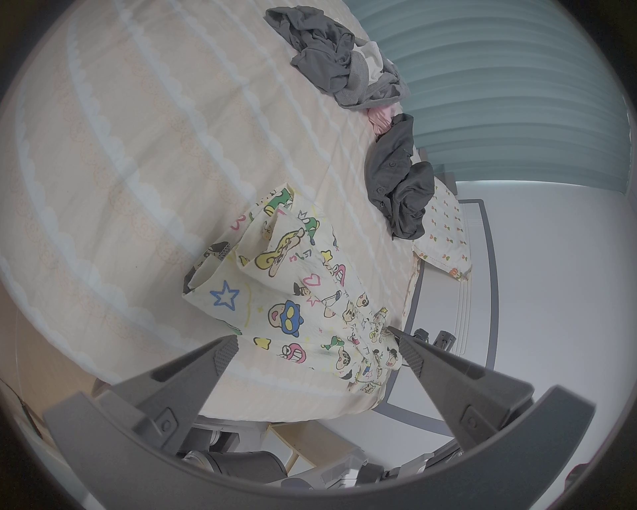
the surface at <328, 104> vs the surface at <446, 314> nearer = The surface at <328, 104>
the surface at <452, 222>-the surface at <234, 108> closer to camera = The surface at <234, 108>
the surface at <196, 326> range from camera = 135 mm
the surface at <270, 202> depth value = 178 mm
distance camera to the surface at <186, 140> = 116 mm
